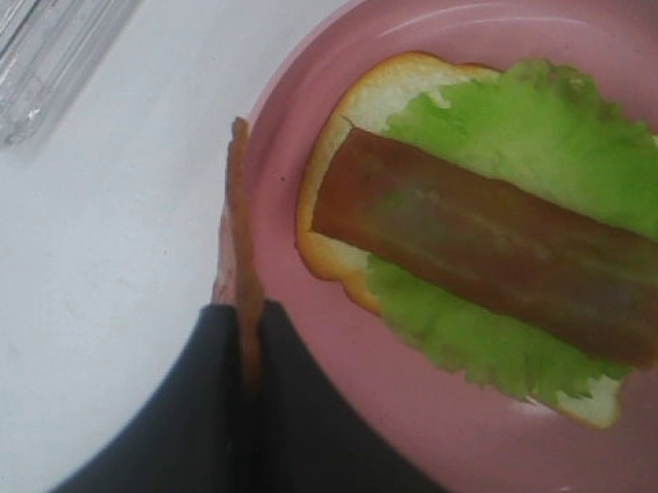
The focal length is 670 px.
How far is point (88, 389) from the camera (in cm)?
27.9
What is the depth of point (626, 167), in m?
0.239
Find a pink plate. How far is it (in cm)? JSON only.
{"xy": [532, 467], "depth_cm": 25.3}
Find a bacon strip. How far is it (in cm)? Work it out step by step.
Position in the image: (515, 253)
Edges: (480, 304), (528, 193)
Span in the image = √((528 − 480)² + (304 − 193)²) = 121 px
Physical span ≈ 4.2 cm
Distance = focal length × physical span ÷ span in the image = 670 × 4.2 ÷ 121 = 23.3 cm
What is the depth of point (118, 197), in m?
0.285
